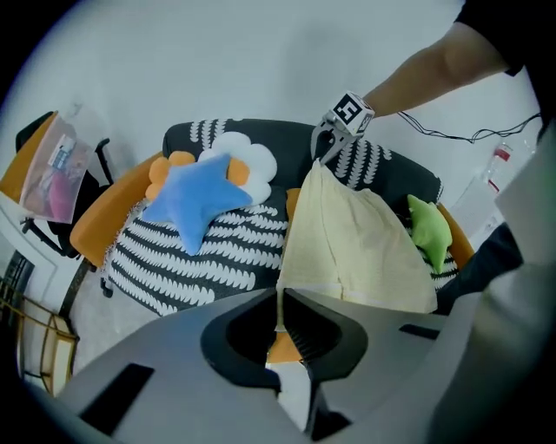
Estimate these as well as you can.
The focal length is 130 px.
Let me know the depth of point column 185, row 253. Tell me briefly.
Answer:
It's roughly 340 millimetres from the lens.
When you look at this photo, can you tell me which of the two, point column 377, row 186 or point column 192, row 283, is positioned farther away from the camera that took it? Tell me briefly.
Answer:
Point column 377, row 186, it's more distant.
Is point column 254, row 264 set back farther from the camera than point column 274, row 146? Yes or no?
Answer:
no
